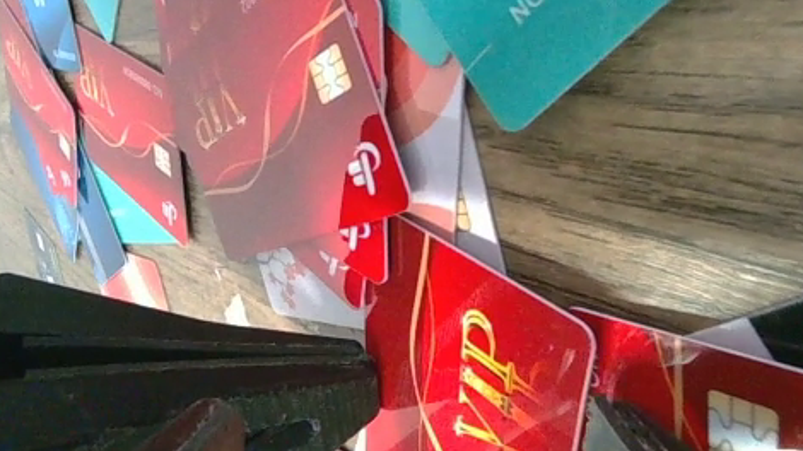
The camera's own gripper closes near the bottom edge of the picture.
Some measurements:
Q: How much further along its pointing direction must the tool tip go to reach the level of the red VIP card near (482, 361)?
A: 0.020 metres
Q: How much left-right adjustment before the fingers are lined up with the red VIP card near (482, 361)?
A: Right 0.011 metres
